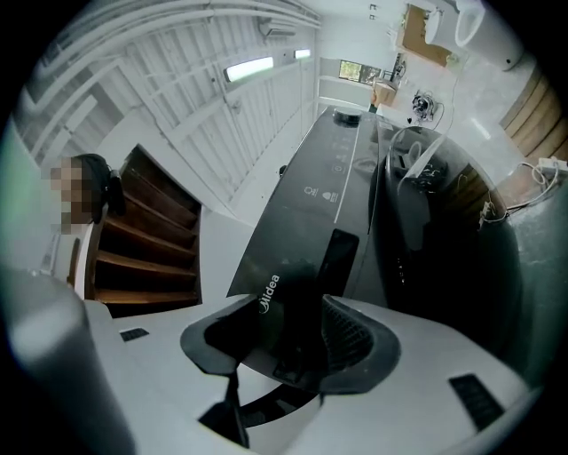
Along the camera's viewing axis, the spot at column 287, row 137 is 4.06 m out.
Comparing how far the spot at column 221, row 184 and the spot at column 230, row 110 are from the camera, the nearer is the spot at column 230, row 110.
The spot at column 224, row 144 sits 1.99 m from the camera.
